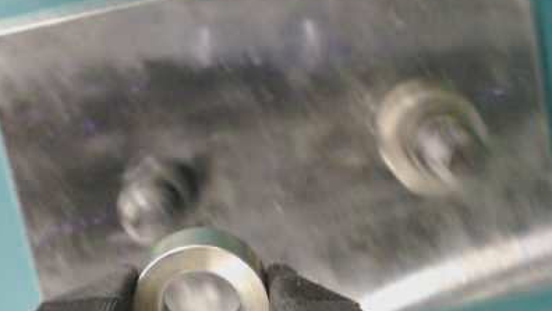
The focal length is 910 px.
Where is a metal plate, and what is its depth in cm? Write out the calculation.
Pixel: (301, 64)
Opposite edges: (19, 206), (544, 100)
Span in pixels = sqrt((544 - 19)**2 + (206 - 100)**2) = 536 px
True span ~ 14.6 cm
Depth = focal length * true span / span in pixels = 910 * 14.6 / 536 = 24.8 cm
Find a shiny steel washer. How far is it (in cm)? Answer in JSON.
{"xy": [202, 301], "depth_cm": 25.8}
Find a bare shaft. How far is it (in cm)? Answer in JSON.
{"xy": [156, 197], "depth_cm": 20.6}
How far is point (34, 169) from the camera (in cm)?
25.1
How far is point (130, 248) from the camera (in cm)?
25.5
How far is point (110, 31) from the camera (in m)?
0.242
